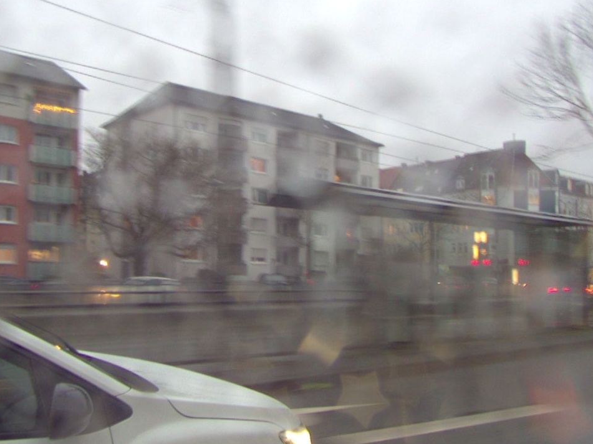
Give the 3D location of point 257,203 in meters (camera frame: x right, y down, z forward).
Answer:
(-3.71, -1.55, 55.94)

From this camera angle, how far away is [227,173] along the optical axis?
876 cm

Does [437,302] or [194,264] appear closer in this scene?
[437,302]

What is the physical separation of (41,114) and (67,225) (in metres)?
7.67

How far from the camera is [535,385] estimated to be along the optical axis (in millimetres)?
7777

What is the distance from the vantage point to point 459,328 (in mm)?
11795

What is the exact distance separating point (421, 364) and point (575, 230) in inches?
325

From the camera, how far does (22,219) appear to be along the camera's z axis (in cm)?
4002

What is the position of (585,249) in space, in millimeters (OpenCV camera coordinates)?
(6673, 654, 15671)

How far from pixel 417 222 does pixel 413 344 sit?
200 centimetres

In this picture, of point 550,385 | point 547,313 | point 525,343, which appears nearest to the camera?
point 550,385

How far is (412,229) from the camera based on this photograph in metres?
11.3

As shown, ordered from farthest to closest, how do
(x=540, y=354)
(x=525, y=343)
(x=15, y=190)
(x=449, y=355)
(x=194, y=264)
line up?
(x=194, y=264) → (x=15, y=190) → (x=525, y=343) → (x=540, y=354) → (x=449, y=355)

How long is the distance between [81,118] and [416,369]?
4160cm

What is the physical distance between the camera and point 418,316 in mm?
11298

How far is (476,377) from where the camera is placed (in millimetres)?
8263

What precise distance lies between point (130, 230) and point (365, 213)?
37.7 meters

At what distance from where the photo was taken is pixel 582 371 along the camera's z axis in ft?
30.9

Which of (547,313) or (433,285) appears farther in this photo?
(547,313)

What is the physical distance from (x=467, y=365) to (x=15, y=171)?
124 feet

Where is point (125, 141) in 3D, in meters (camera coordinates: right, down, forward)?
(-13.21, -6.01, 46.02)

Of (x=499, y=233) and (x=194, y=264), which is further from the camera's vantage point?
(x=194, y=264)

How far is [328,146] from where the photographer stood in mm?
63495
